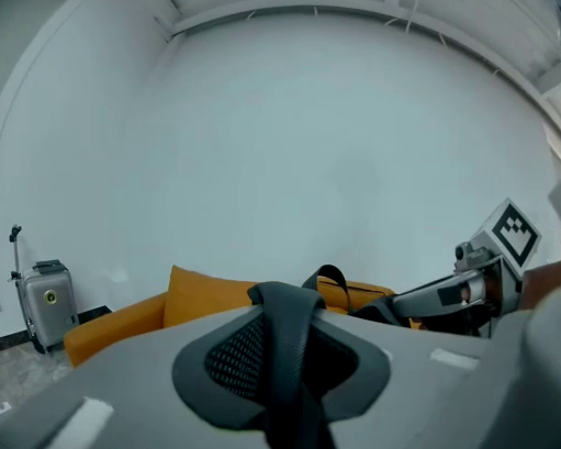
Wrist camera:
How much deeper does the spot at (x=416, y=222) sit in the image than the spot at (x=359, y=291)? ~5 in
distance camera the spot at (x=338, y=234) ~31 in
Estimate how far from the lens the spot at (x=392, y=244) is. ~29 in
From this vantage point, how far off is the spot at (x=335, y=123)? ~32 in
Estimate how far from the lens the spot at (x=270, y=202) is. ~33 in
What's the distance to the spot at (x=380, y=176) from the camera position? ~30 in
